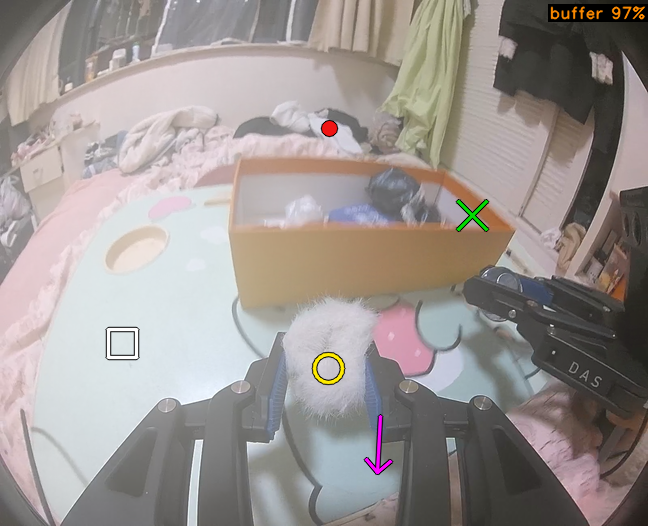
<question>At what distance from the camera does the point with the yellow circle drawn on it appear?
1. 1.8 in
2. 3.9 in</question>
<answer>2</answer>
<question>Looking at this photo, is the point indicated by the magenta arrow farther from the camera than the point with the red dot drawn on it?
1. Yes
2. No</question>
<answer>2</answer>
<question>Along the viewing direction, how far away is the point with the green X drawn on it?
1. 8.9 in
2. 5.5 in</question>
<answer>1</answer>
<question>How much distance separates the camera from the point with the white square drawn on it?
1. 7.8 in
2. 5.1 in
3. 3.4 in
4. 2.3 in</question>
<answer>2</answer>
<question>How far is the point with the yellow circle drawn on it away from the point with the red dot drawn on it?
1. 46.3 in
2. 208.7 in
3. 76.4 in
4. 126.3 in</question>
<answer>1</answer>
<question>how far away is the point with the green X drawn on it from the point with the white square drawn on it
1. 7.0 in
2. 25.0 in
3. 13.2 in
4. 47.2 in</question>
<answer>3</answer>
